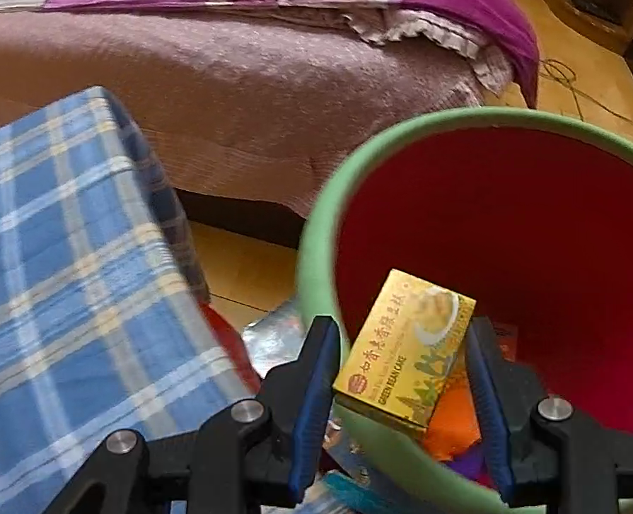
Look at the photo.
[request] 0.2 meters — is the yellow green-bean-cake box at [406, 359] closer than that to the camera?
[reply] Yes
[request] Would you say the spot at pixel [368, 368] or the spot at pixel [559, 38] is farther from the camera? Use a full sentence.
[reply] Between the spot at pixel [368, 368] and the spot at pixel [559, 38], the one lying at greater depth is the spot at pixel [559, 38].
[request] Give the depth of the spot at pixel [171, 312] relative to the camera. Answer in metres. Use a full sentence.
[reply] The camera is separated from the spot at pixel [171, 312] by 0.203 meters.
[request] Which would the camera see as farther away: the spot at pixel [158, 238] or the spot at pixel [540, 229]? Use a full sentence.
[reply] Given the spot at pixel [158, 238] and the spot at pixel [540, 229], the farther one from the lens is the spot at pixel [540, 229].
[request] So how far away from us is the spot at pixel [400, 370] in this picture, in metres? Use a full sentence.
[reply] The image puts the spot at pixel [400, 370] at a depth of 0.110 meters.
[request] How far from the camera would you say the spot at pixel [208, 126] is, in metres? Use a full sentence.
[reply] The estimated depth of the spot at pixel [208, 126] from the camera is 0.641 meters.
[request] What is the Euclidean distance between the yellow green-bean-cake box at [406, 359] and the spot at pixel [171, 312], in metres? Use a full sentence.
[reply] From the yellow green-bean-cake box at [406, 359] to the spot at pixel [171, 312] it is 0.131 meters.
